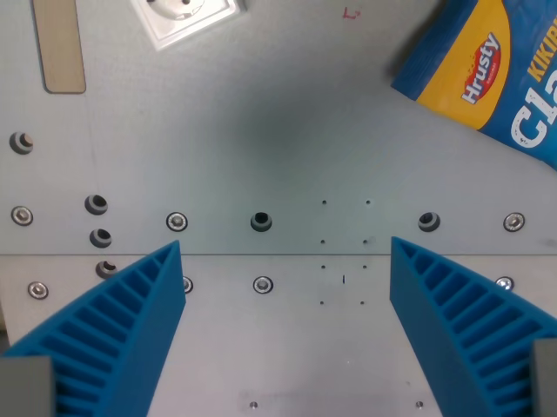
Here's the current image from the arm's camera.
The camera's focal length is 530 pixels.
1. From this vantage point, how far off is the point at <188, 221> (mm)? Tell me briefly.
I'd estimate 474 mm.
2. What depth does the camera see the point at <336, 388> at (mm)? Tell me briefly.
It's roughly 554 mm from the lens.
3. The beige flat strip: less than 300 mm from camera? True or false?
False.
4. Does the photo show a grey metal table? True or false?
True.
5. Tell me the distance from the viewpoint to the white wall socket. Answer in mm. Tell me briefly.
I'd estimate 381 mm.
